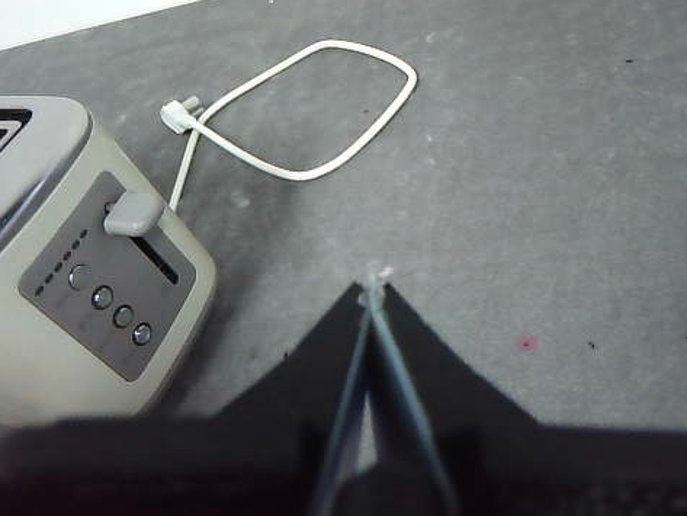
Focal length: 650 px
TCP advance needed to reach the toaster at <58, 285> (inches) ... 7.6
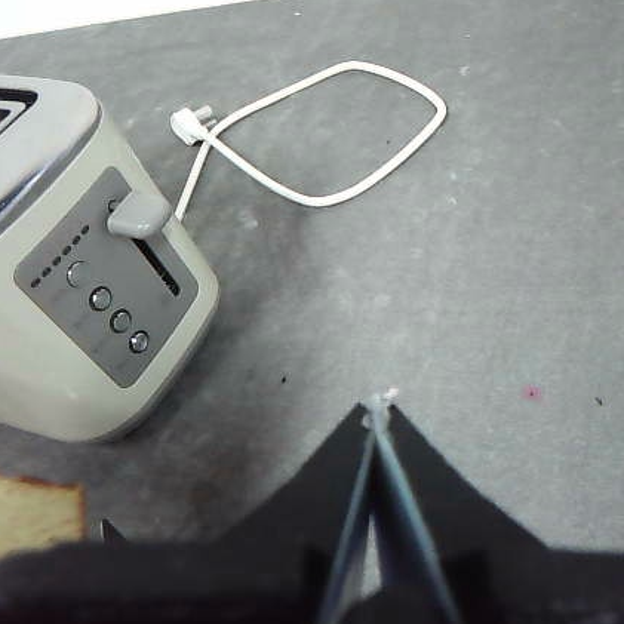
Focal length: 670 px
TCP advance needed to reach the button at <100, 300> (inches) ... 9.0
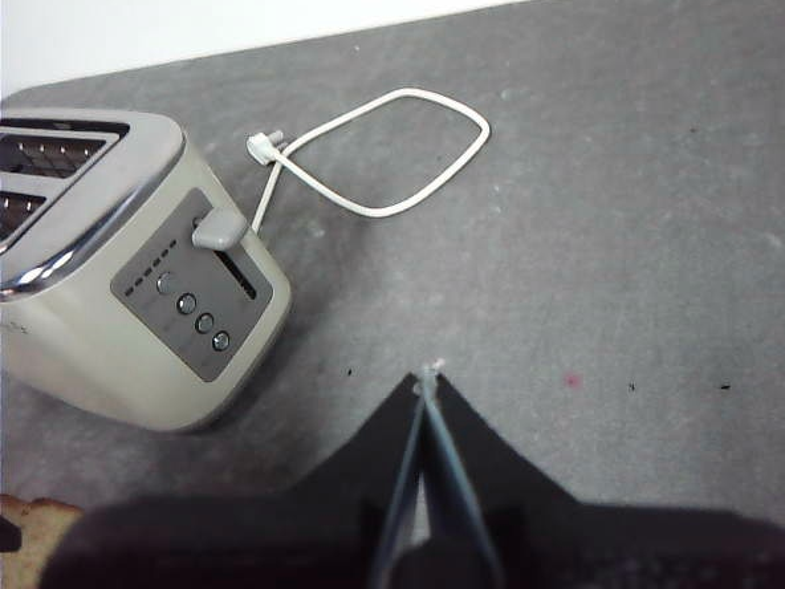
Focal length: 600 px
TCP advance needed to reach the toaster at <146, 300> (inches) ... 8.1
